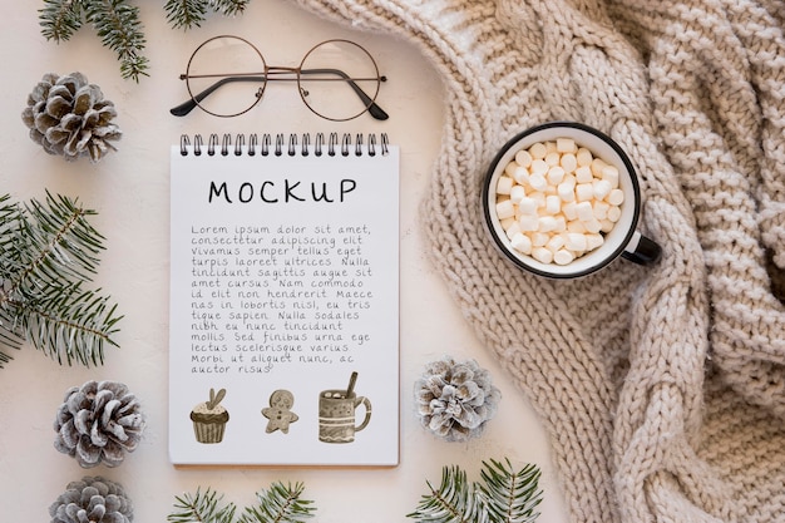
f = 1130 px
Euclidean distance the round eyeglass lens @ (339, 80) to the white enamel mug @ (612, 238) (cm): 20.3
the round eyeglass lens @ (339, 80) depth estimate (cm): 73.1
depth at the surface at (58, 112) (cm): 70.1
